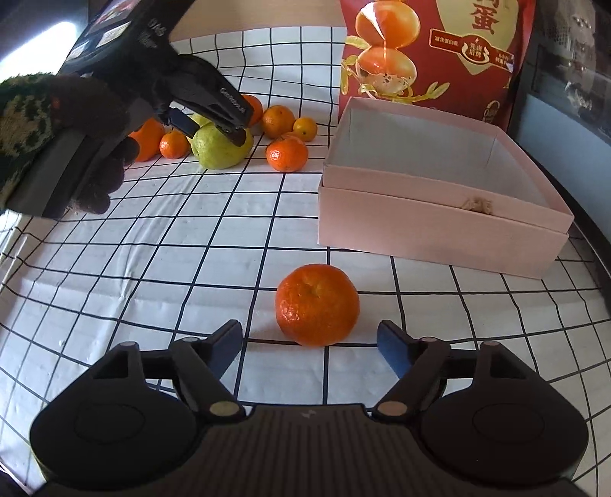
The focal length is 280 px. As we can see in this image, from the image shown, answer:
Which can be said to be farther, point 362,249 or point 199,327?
point 362,249

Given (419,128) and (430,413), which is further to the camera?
(419,128)

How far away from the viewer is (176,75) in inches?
6.24

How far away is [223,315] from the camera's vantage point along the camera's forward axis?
17.5 cm

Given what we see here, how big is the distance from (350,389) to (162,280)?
15.3 centimetres

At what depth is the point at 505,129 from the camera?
0.993 feet

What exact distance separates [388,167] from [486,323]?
21.4cm

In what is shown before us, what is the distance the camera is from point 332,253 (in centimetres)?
21.3

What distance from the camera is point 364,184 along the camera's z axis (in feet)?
0.566

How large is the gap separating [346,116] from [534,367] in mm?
276

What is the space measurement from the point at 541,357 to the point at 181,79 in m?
0.324

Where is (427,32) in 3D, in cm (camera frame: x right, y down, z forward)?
(14.5, -27.5, 24.3)

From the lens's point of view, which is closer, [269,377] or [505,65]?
[269,377]

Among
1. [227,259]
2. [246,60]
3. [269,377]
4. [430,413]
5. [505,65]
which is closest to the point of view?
[430,413]

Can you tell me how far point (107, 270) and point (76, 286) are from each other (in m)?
0.036

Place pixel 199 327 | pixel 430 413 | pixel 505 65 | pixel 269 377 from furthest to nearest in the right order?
pixel 505 65 → pixel 199 327 → pixel 269 377 → pixel 430 413

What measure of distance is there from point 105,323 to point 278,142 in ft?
0.780

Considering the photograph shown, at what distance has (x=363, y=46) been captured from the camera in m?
0.300

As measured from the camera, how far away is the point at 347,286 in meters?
0.146

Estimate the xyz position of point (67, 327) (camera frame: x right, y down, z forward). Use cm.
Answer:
(-18.8, 5.4, 15.9)

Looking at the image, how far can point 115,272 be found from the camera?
20.1cm

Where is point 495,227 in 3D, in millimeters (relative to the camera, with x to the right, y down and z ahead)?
(128, -21, 164)

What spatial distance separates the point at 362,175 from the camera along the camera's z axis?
170 millimetres
